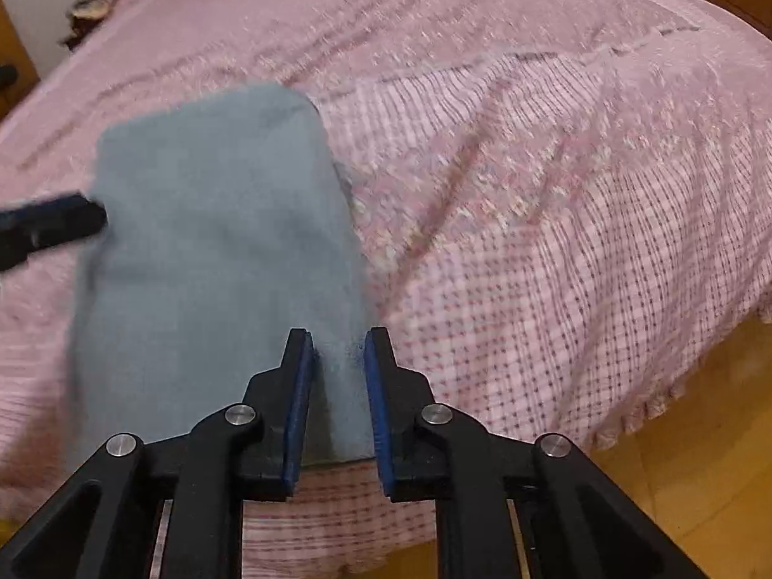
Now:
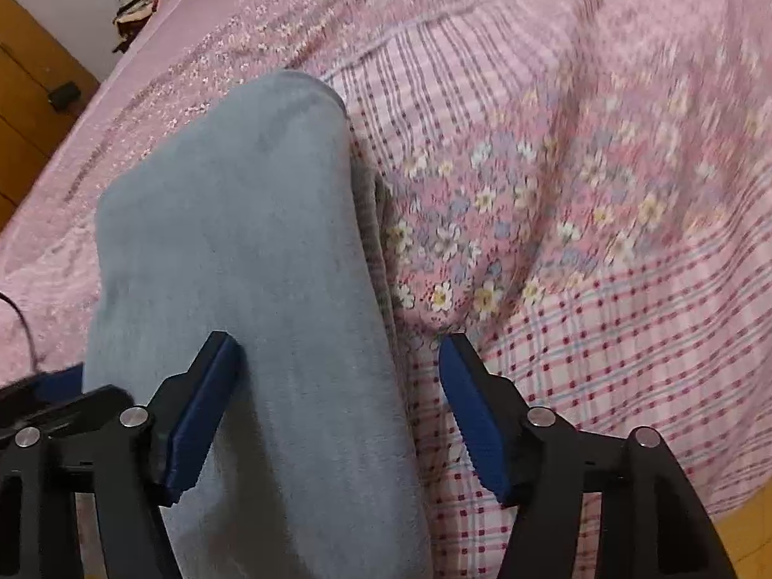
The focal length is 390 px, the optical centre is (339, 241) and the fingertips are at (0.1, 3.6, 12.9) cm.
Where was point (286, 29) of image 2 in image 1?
[268, 62]
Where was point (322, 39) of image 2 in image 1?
[300, 76]
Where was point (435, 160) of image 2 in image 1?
[382, 164]
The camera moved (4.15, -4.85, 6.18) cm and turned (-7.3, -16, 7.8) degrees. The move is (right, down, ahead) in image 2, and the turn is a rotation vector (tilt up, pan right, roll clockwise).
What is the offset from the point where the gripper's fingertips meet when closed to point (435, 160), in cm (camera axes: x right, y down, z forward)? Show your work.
In image 1: (382, 164)
Lens distortion: small
Without the rotation = (382, 164) rotated by (7.3, 16, -7.8) degrees = (486, 89)
Parallax in y = 89 - 160 = -71 px
Pixels from centre = 89 - 241 = -152 px
Depth = (focal length * move down - pixels from centre * move ahead) / parallax = (390 * (-4.85) - (-152) * 6.18) / (-71) = (-1891.5 - (-939.36)) / (-71) = -952.14 / (-71) = 13.4 cm
Right of the camera ~ 3.4 cm
Down from the camera ~ -2.9 cm
From the fingertips = (right, down, depth) - fingertips = (3.4, -2.9, 13.4) - (0.1, 3.6, 12.9) = (3.3, -6.5, 0.5) cm
Between the fingers? no
